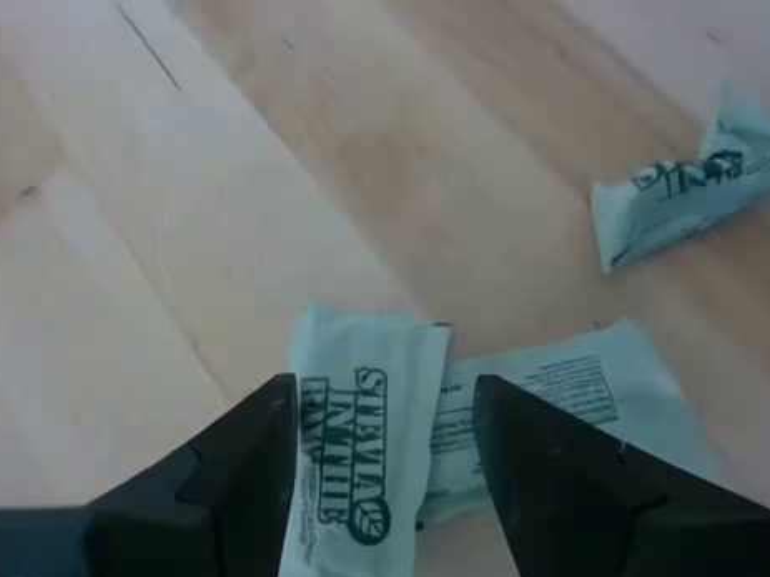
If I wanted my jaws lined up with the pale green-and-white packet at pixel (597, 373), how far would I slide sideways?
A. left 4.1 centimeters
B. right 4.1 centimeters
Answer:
B. right 4.1 centimeters
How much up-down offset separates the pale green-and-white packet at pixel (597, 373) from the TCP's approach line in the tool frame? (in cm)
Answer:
Up 0.7 centimeters
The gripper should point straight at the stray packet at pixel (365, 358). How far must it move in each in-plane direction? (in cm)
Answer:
Left 0.5 centimeters, then up 0.7 centimeters
